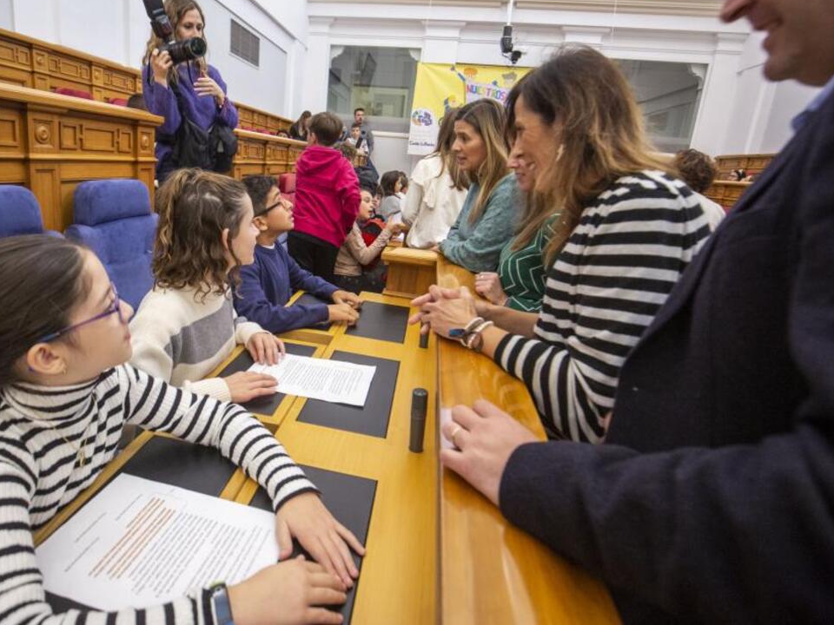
(1) How far is the black desk mat at x=171, y=473 from the paper with text at x=153, y=546?
(A) 12.0 centimeters
(B) 25.1 centimeters
Solution: A
(2) Okay, how far behind the paper with text at x=153, y=546 does the black desk mat at x=171, y=473 sit?
(A) 5.5 centimeters
(B) 23.1 centimeters
(C) 11.3 centimeters
(D) 47.5 centimeters
Solution: C
(3) Seen from the camera, which is farther off, the spot at x=786, y=389 or the spot at x=51, y=366?
(A) the spot at x=786, y=389
(B) the spot at x=51, y=366
Solution: B
(4) How far is the spot at x=630, y=256 from where the picture was taken?
(A) 69.1 centimeters
(B) 133.0 centimeters
(C) 35.9 centimeters
(D) 255.7 centimeters
Solution: A
(5) Estimate how far from the lens the spot at x=572, y=516 is.
(A) 27.7 centimeters
(B) 46.8 centimeters
(C) 79.2 centimeters
Solution: B
